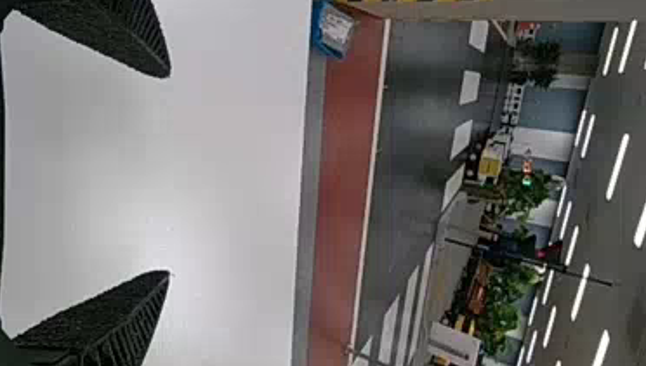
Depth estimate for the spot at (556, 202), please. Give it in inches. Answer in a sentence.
The spot at (556, 202) is at a depth of 494 in.
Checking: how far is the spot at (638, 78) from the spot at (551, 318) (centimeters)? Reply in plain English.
Straight-line distance, the spot at (638, 78) to the spot at (551, 318): 592 cm.
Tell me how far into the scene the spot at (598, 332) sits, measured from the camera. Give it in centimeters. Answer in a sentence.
The z-distance from the camera to the spot at (598, 332) is 602 cm.
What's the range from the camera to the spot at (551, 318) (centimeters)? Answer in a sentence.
From where the picture was taken, the spot at (551, 318) is about 949 cm away.
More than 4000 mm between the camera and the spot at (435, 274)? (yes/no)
yes
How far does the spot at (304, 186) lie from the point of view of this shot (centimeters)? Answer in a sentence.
The camera sees the spot at (304, 186) at a depth of 215 cm.
